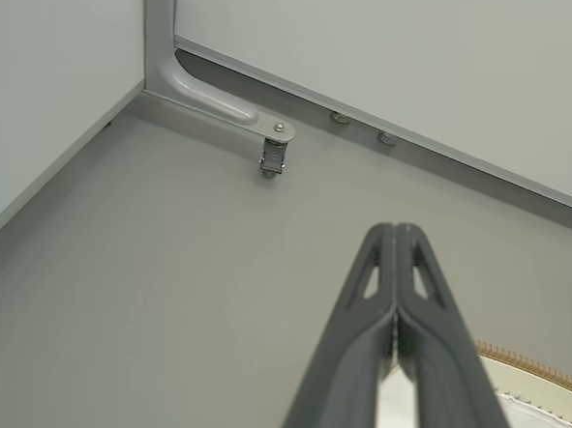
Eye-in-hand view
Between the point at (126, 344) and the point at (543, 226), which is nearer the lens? Should be the point at (126, 344).
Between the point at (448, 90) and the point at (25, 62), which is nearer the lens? Should be the point at (25, 62).
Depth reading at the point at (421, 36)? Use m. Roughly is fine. It's roughly 0.69 m from the lens.
